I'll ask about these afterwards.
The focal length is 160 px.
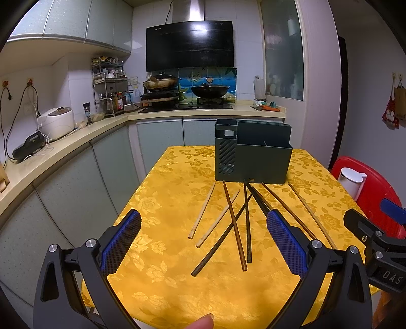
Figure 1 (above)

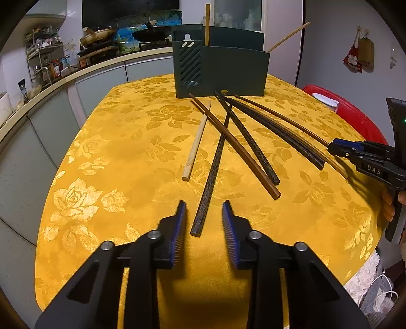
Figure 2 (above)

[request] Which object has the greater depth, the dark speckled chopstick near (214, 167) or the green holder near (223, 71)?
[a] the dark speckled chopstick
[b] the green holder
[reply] b
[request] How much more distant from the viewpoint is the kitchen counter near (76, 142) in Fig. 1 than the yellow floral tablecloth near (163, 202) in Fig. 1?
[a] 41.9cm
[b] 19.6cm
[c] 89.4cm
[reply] b
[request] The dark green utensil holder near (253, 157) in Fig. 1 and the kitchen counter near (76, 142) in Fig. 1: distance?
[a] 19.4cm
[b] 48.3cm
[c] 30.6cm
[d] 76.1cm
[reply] d
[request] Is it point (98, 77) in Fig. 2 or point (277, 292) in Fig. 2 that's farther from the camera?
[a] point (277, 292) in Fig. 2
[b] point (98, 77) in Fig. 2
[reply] b
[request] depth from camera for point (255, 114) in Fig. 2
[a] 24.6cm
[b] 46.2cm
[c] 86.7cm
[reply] a
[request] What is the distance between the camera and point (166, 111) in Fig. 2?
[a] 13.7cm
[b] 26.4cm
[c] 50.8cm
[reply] b
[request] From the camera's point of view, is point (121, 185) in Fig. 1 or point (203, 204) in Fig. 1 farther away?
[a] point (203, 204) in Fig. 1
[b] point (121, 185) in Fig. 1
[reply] b
